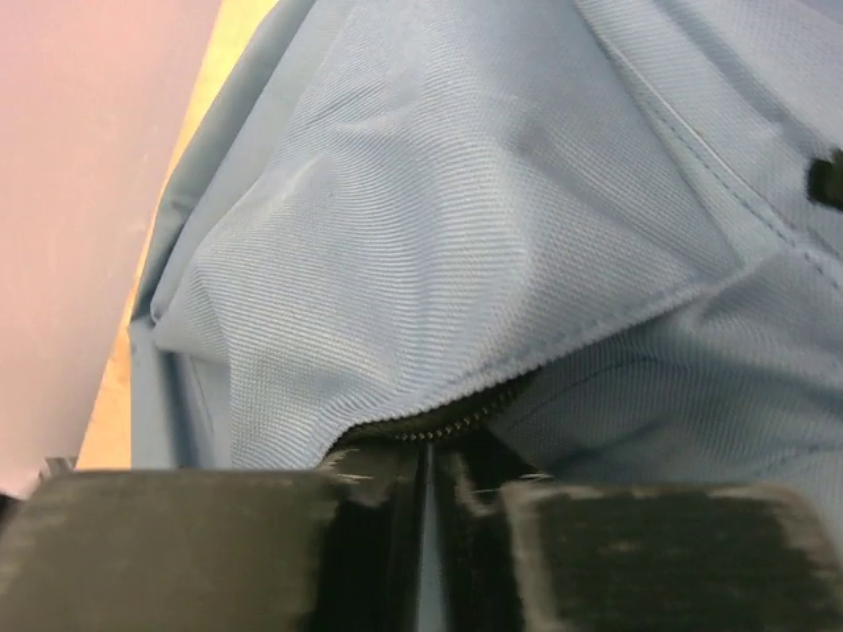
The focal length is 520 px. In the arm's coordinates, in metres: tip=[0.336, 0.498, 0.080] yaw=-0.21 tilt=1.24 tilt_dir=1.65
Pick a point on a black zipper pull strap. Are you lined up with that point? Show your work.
Black zipper pull strap: pixel (823, 174)
Spot straight below the gripper: (427, 386)
Error right in the image ≈ 0.098 m
Error up in the image ≈ 0.039 m
Image right, in the arm's axes = (cos(yaw), sin(yaw)) = (cos(-0.21), sin(-0.21)) = (0.978, -0.208)
Image up, in the arm's axes = (-sin(yaw), cos(yaw)) = (0.208, 0.978)
Move = error right * image right + error up * image up = 0.098 * (0.978, -0.208) + 0.039 * (0.208, 0.978) = (0.104, 0.018) m
New position = tip + move = (0.336, 0.498) + (0.104, 0.018) = (0.440, 0.516) m
Length of the move = sqrt(0.104^2 + 0.018^2) = 0.106 m
Lined up (within 0.02 m)? 0.106 >= 0.02, so no
